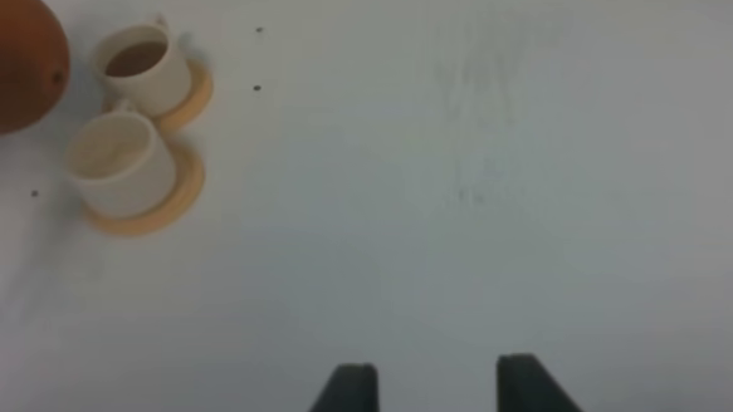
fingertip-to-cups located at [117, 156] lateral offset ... Left by 0.184 m
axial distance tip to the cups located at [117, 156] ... 0.366 m
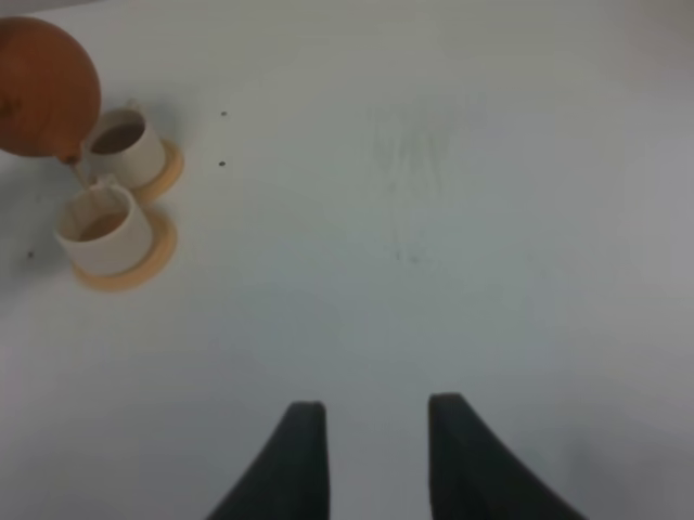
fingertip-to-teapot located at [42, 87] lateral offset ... Left by 0.189 m
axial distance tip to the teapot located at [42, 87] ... 0.317 m
